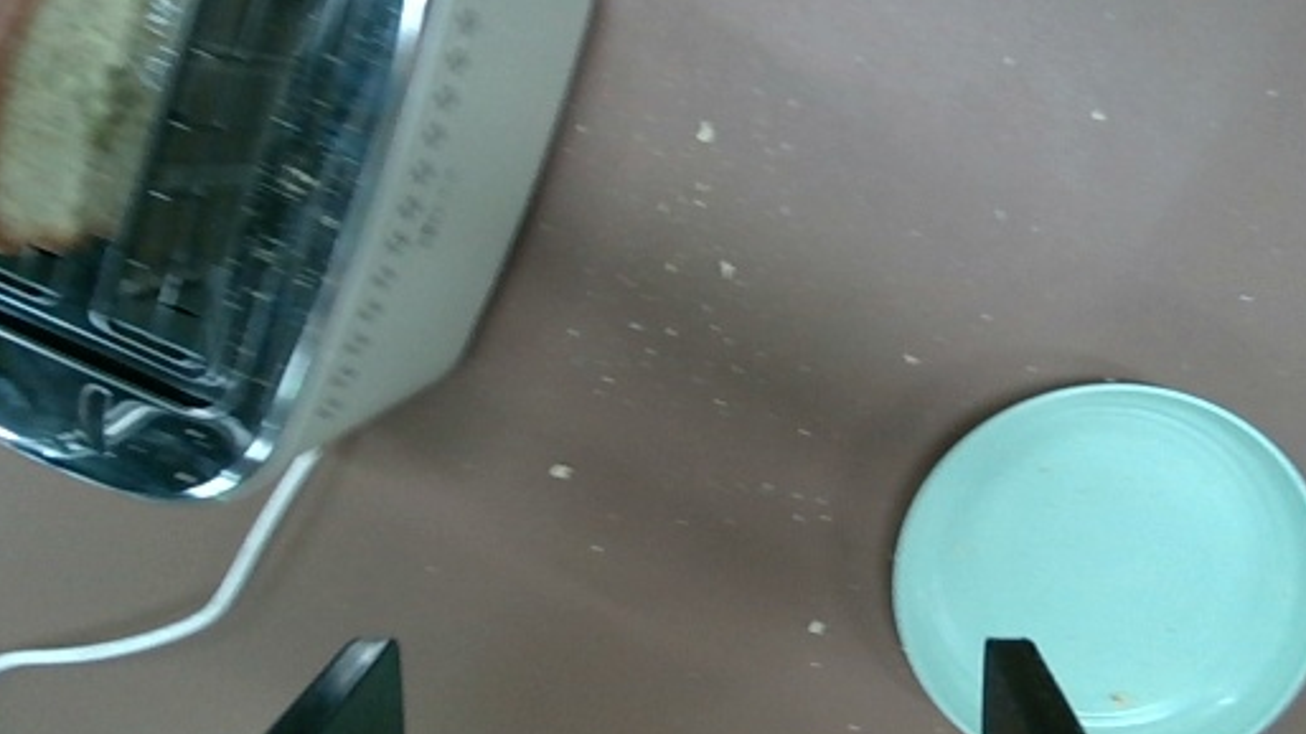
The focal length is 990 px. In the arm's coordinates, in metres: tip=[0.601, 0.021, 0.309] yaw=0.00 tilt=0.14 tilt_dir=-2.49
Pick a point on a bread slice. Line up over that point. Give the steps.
Bread slice: at (47, 77)
Going straight down, the gripper lands at: (807, 304)
Offset right in the image ~ -0.200 m
Offset up in the image ~ 0.104 m
Image right, in the arm's axes = (cos(yaw), sin(yaw)) = (cos(0.00), sin(0.00)) = (1.000, 0.000)
Image up, in the arm's axes = (-sin(yaw), cos(yaw)) = (0.000, 1.000)
Move = offset right * image right + offset up * image up = -0.200 * (1.000, 0.000) + 0.104 * (0.000, 1.000) = (-0.200, 0.104) m
Goal = tip + move = (0.601, 0.021) + (-0.200, 0.104) = (0.401, 0.125) m
Distance to move = sqrt((-0.200)**2 + 0.104**2) = 0.225 m
Already lined up (within 0.02 m)? 0.225 >= 0.02, so no
